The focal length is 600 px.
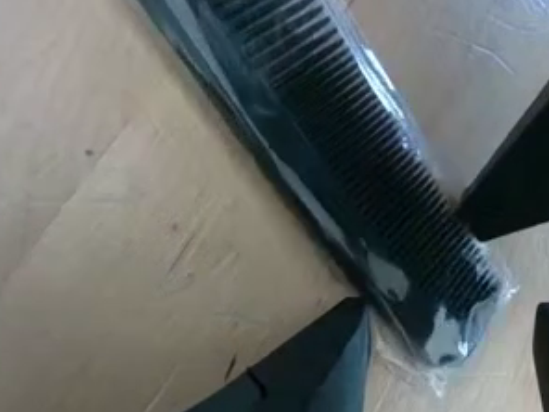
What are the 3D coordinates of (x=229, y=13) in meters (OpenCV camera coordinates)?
(-0.006, -0.029, 0.093)

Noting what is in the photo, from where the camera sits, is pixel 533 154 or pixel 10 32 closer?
pixel 10 32

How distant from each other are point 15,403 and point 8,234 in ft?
0.067

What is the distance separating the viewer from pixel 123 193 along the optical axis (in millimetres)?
84

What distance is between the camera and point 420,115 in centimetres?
11.2

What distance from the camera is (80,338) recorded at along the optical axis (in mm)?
81

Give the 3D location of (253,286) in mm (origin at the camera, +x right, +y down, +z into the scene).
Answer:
(-3, 12, 92)

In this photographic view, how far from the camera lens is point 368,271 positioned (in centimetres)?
10.0

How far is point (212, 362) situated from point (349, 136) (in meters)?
0.042

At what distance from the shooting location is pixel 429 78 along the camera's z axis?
0.116 metres

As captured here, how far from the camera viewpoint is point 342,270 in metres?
0.100

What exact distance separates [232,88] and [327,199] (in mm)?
23

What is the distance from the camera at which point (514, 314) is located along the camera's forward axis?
4.84 inches

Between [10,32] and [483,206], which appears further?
[483,206]

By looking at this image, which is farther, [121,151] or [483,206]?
[483,206]

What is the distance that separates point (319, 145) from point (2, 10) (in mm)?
46

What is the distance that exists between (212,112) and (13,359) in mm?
41

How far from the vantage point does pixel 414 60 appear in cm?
11.4

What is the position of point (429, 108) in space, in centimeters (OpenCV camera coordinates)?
(3.0, -1.9, 11.4)

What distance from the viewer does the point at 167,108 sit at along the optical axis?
0.290 feet

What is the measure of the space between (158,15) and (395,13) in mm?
47
